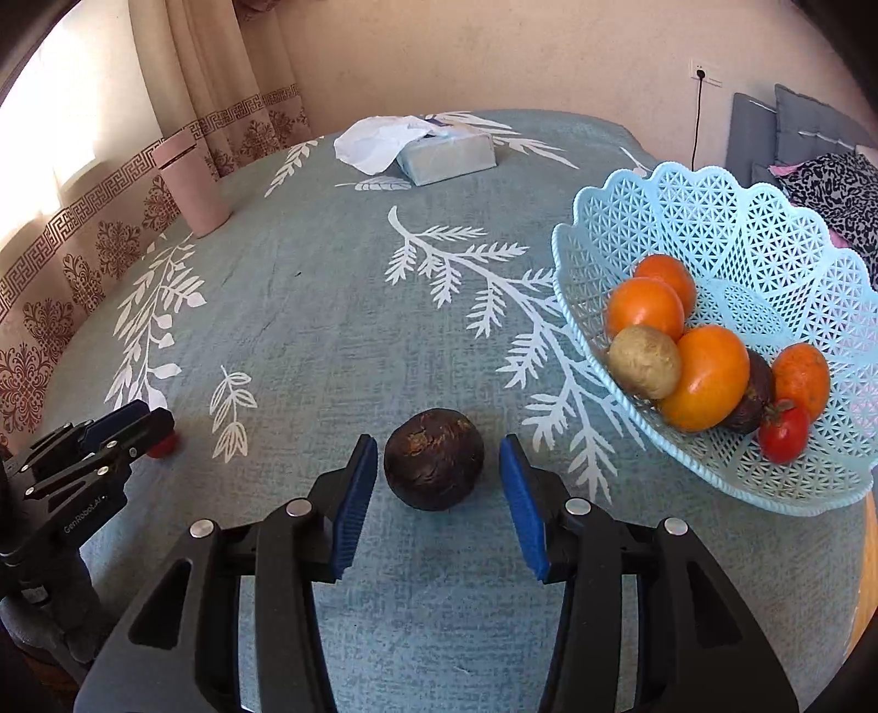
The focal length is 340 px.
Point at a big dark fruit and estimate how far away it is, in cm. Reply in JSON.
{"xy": [434, 456], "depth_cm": 10.5}
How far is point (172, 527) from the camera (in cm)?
12.6
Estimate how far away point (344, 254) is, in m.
0.250
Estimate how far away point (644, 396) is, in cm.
10.0
